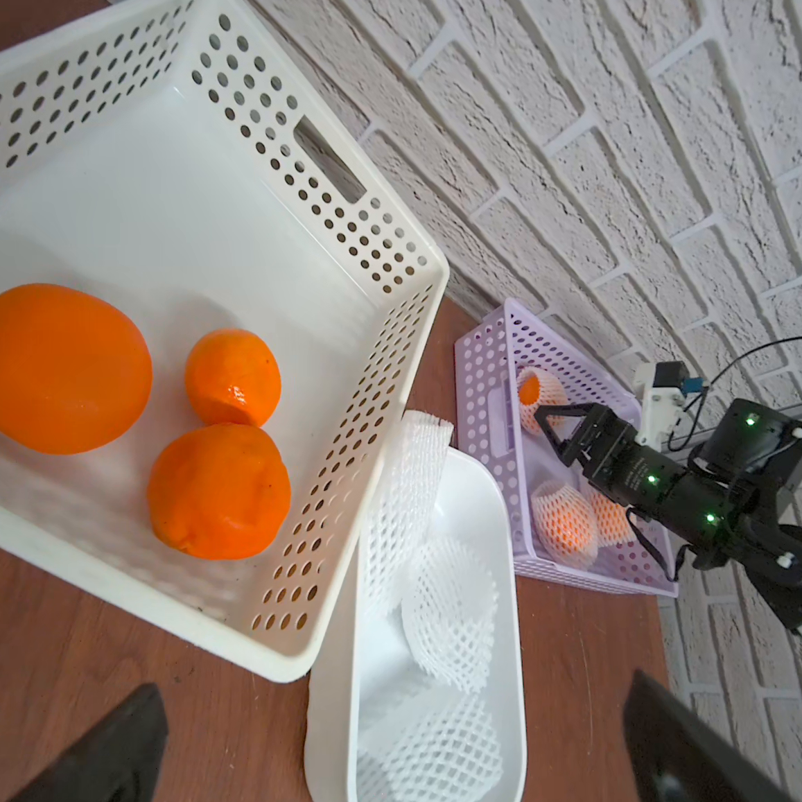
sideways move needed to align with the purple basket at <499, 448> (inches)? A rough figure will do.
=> 4 in to the right.
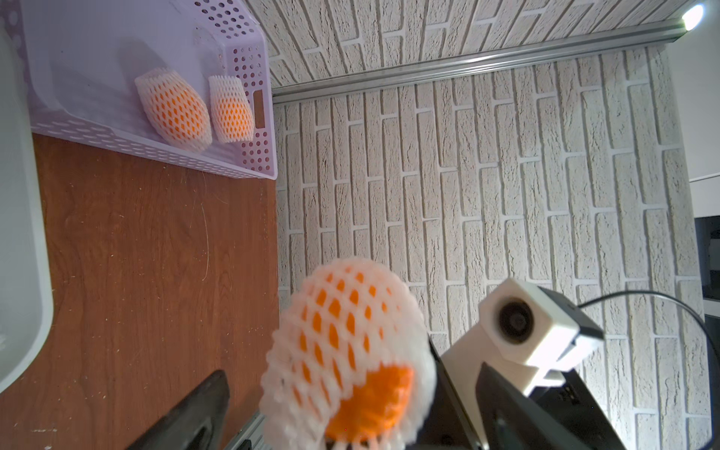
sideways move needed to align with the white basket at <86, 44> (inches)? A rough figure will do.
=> 11 in to the left.
